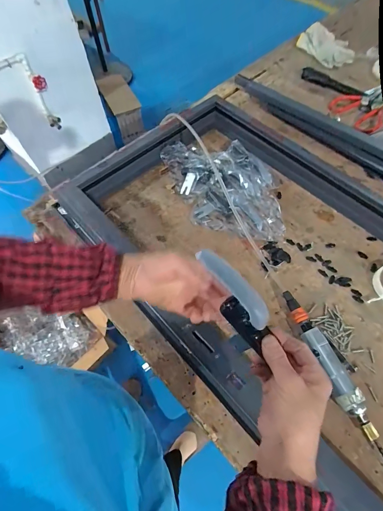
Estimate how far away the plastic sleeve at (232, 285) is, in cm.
33.3
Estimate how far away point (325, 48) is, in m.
0.965
